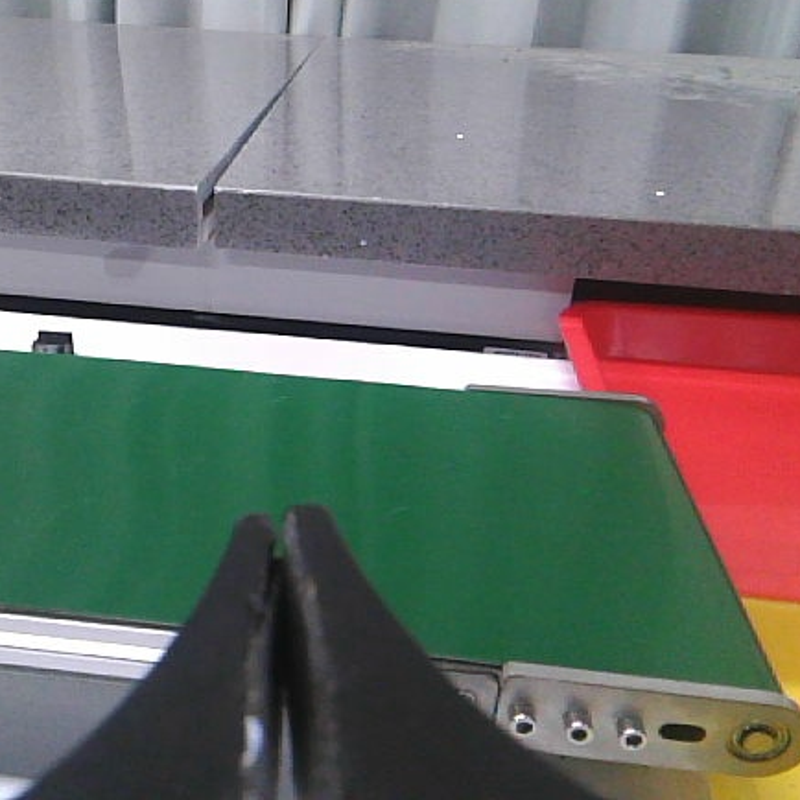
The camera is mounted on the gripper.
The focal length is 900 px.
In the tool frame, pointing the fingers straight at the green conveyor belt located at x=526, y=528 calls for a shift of 8.2 centimeters to the right and 9.4 centimeters down.
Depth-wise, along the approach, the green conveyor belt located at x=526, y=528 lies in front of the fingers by 15.9 centimeters.
